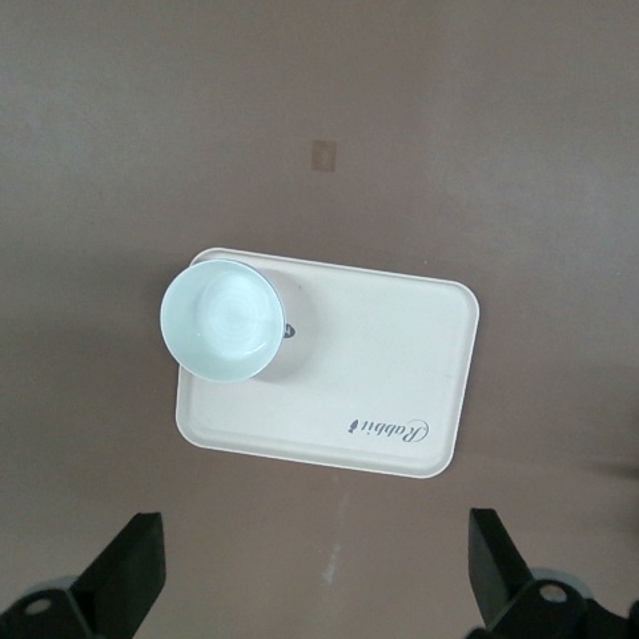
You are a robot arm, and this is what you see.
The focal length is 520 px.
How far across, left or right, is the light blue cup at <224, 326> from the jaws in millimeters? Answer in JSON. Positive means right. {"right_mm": -122}
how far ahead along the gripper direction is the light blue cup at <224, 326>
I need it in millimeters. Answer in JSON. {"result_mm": 373}
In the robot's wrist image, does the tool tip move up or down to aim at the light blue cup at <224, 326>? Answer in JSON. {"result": "up"}
